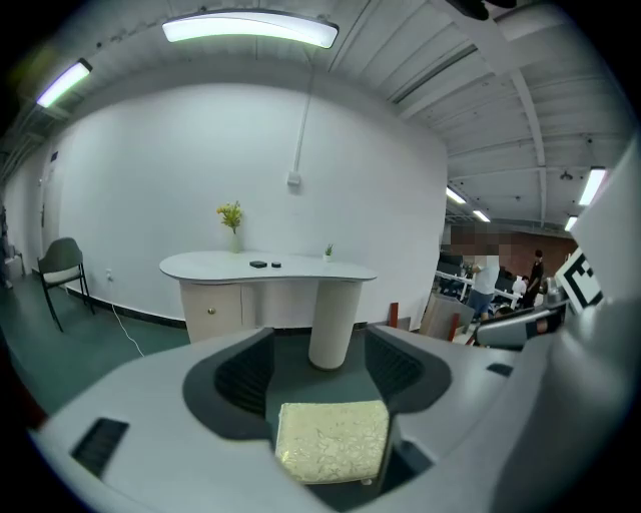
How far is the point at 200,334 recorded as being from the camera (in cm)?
53.2

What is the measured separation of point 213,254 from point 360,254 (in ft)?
3.597

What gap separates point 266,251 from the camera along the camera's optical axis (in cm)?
105.8

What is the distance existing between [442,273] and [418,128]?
3008 millimetres

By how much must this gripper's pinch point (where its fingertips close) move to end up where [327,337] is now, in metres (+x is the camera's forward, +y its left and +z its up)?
(0.785, -0.026, -0.457)

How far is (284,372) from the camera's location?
2.814ft

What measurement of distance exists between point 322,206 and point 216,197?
0.758 metres

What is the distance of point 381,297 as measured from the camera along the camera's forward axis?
1470 mm

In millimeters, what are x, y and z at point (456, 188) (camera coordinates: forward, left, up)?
(2553, -3007, 1525)

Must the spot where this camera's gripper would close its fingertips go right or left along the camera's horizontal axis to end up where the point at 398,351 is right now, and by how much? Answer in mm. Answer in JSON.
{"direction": "right", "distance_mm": 29}

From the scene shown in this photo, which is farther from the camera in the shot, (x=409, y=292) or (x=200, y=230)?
(x=409, y=292)

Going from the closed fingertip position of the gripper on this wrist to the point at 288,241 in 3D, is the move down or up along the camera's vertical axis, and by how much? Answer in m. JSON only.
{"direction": "up", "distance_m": 0.163}

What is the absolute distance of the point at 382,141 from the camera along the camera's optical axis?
1.166 meters

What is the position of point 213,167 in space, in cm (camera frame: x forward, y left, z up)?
(82.8, 74.4, 61.7)

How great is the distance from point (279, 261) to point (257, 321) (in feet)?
2.049

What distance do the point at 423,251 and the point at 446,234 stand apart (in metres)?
5.121

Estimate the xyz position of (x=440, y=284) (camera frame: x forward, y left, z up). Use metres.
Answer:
(3.466, -3.214, -0.738)

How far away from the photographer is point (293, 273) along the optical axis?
2.253ft

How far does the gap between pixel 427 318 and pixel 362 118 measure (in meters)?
2.277

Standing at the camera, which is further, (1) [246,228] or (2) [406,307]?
(2) [406,307]

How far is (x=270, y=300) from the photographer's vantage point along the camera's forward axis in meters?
1.132

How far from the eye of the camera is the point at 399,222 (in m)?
1.369

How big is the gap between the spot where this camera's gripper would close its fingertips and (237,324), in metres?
0.696

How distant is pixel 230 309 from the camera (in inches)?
22.71

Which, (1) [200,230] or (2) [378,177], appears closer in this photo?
(1) [200,230]
